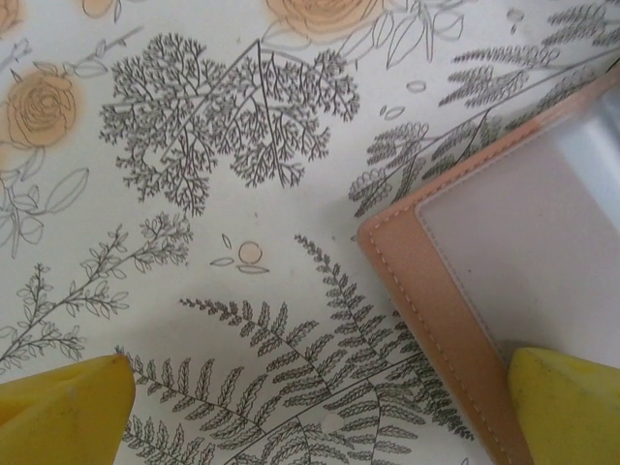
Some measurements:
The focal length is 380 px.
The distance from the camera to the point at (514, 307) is 106 millimeters.
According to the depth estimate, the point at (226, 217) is 121 millimeters from the camera.
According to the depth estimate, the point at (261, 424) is 118 millimeters from the camera.
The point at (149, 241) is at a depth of 124 millimeters.
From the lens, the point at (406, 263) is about 103 millimeters away.
